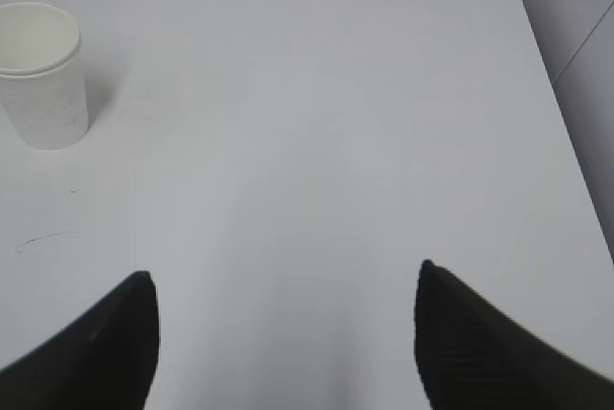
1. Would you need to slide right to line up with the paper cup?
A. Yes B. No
B
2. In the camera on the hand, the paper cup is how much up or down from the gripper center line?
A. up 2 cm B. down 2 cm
A
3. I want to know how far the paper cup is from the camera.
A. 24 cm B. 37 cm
B
